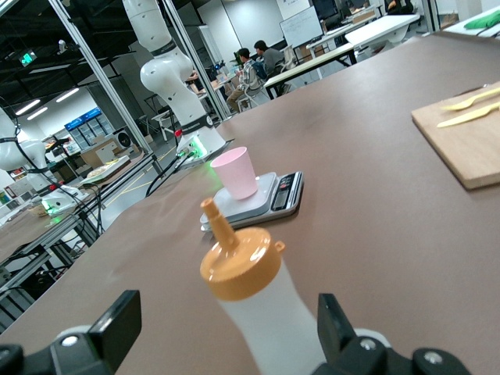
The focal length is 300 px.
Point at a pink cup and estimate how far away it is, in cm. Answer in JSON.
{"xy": [233, 167], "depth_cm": 55.1}
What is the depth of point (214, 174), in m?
0.945
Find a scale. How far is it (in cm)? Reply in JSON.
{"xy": [276, 198], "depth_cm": 57.0}
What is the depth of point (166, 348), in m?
0.381
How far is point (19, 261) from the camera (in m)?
1.288
